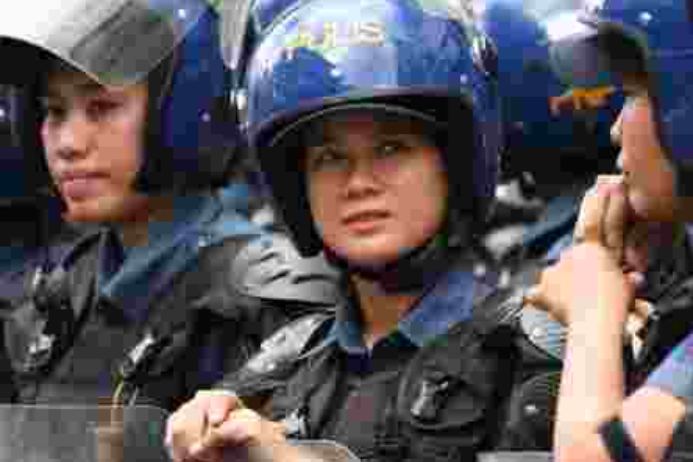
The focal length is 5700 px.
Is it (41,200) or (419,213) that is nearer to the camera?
(419,213)

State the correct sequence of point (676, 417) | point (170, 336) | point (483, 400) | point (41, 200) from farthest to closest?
point (41, 200) > point (170, 336) > point (483, 400) > point (676, 417)

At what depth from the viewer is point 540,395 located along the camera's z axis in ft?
27.4

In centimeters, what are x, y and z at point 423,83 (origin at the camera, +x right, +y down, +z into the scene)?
(12, -23, 898)

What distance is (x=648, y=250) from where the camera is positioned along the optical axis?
8.27 m

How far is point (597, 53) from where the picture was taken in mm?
7918

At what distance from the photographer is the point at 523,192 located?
12035 mm

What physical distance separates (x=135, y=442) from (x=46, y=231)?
13.2 ft

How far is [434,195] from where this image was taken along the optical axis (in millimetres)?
9171

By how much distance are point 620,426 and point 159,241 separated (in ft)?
12.7

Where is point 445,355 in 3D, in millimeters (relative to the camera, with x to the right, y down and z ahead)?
(153, 191, 8795)

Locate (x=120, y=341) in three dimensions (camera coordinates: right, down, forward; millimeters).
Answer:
(-421, 205, 10641)

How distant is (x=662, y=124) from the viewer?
7639mm

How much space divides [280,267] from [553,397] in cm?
185

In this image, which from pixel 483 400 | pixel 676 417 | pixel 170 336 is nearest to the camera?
pixel 676 417

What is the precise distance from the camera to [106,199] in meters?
10.6

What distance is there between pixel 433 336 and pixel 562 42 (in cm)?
90

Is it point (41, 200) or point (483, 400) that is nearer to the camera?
point (483, 400)

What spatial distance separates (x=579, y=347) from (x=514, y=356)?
1.40m

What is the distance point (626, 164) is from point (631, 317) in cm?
44

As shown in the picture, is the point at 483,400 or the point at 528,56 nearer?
the point at 483,400

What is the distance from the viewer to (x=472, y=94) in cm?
912

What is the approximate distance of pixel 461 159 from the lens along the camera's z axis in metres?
9.23
